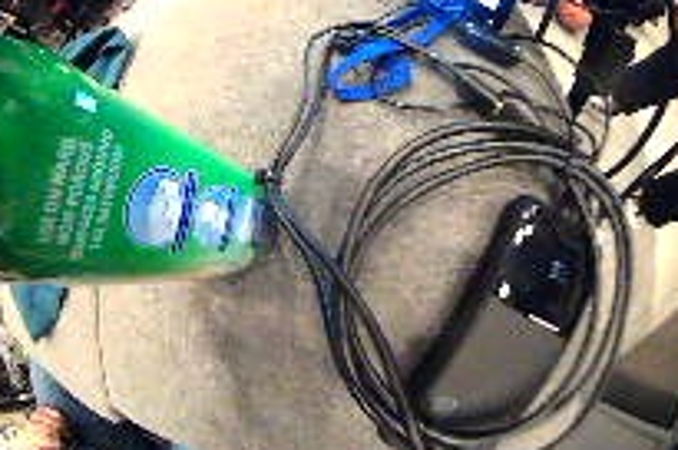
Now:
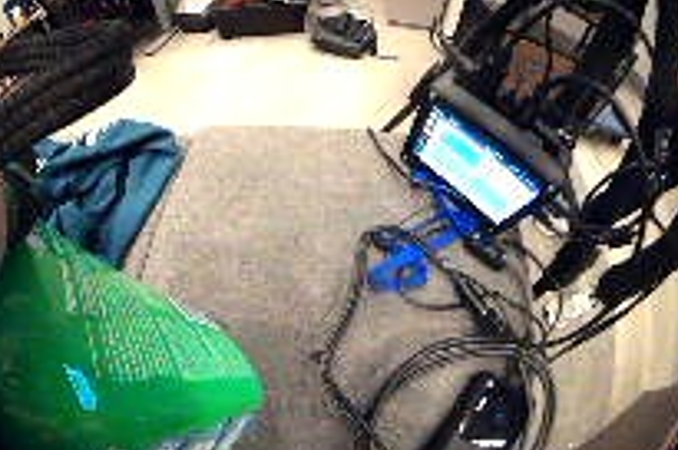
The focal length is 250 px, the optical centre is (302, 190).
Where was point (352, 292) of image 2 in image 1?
[309, 105]
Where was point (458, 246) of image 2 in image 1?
[450, 41]
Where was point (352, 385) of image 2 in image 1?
[323, 225]
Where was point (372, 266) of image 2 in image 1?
[335, 74]
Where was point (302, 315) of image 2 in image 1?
[252, 146]
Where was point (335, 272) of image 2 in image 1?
[289, 94]
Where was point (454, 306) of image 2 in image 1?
[457, 106]
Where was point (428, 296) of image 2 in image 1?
[417, 97]
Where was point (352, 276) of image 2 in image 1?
[310, 90]
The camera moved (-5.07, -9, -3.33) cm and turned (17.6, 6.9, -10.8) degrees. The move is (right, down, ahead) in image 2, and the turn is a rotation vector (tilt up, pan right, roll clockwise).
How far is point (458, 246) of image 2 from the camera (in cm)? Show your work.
In image 1: (450, 41)
Lens distortion: too large to triangulate
Depth by eye ~ 21.4 cm
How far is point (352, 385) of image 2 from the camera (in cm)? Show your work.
In image 1: (323, 225)
Lens distortion: too large to triangulate
Depth by eye ~ 15.9 cm
